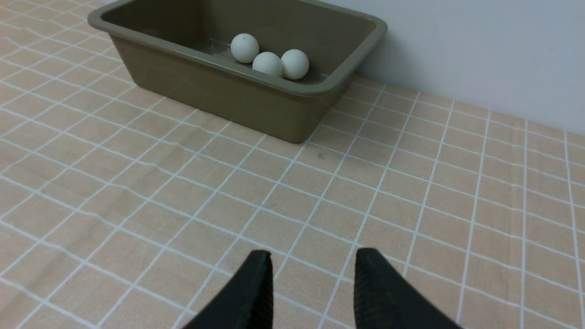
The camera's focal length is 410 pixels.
Operator: Depth estimate for the box near column 220, row 91, please. Report lengths in centimeters. Leave out the unit.
Robot: 47
Operator: Let me know the depth of the spot at pixel column 35, row 75. Report lengths in centimeters. Leave out the unit.
Robot: 55
Operator: Say the depth of the spot at pixel column 316, row 70. Report lengths in centimeters. Leave out the unit.
Robot: 61
Operator: Of the spot at pixel column 281, row 67 and the spot at pixel column 261, row 245, which one is farther from the camera?
Robot: spot at pixel column 281, row 67
Operator: Where along the depth axis is the spot at pixel column 507, row 259, counting from the camera? Report lengths in centimeters. Leave out the unit.
Robot: 38
Operator: Checking: how far is the spot at pixel column 542, row 156 from my camera right now? Report lengths in centimeters. Leave out the unit.
Robot: 50
